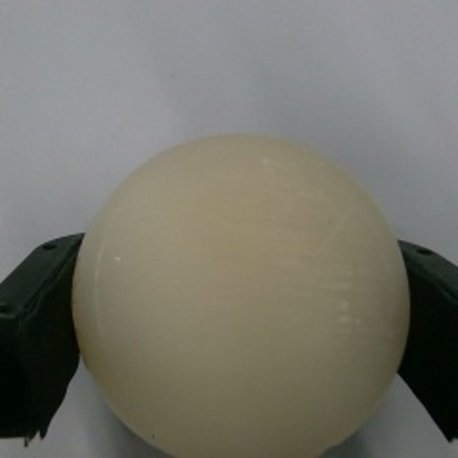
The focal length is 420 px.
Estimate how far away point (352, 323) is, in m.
0.072
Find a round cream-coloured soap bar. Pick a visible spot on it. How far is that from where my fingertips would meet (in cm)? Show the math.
Where the fingertips would meet: at (221, 252), depth ≈ 11.2 cm
Round cream-coloured soap bar: at (241, 283), depth ≈ 7.1 cm
Ahead = object depth - fingertip depth = 7.1 - 11.2 = -4.1 cm
Right of the fingertips ≈ 0.0 cm
Down from the fingertips ≈ 0.3 cm
Total distance = √(ahead² + right² + down²) = √((-4.1)² + 0.0² + 0.3²) = 4.1 cm
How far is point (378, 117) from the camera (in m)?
0.120
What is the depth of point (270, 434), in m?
0.069
